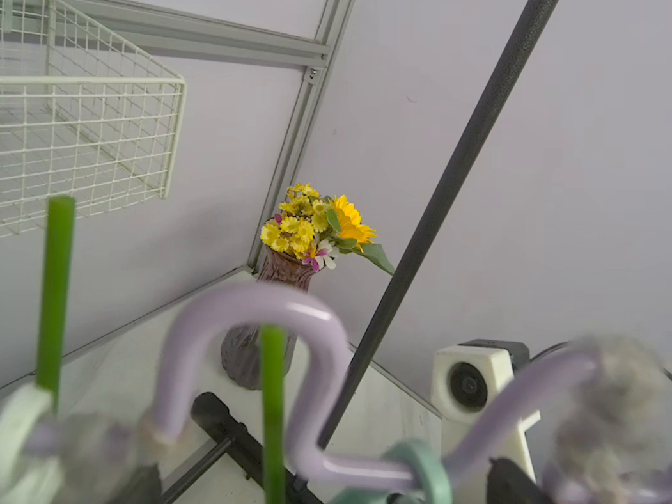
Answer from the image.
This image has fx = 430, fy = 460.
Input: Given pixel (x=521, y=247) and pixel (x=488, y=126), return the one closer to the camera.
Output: pixel (x=488, y=126)
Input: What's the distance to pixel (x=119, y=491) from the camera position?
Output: around 8.0 centimetres
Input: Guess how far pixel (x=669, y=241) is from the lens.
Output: around 55.0 centimetres
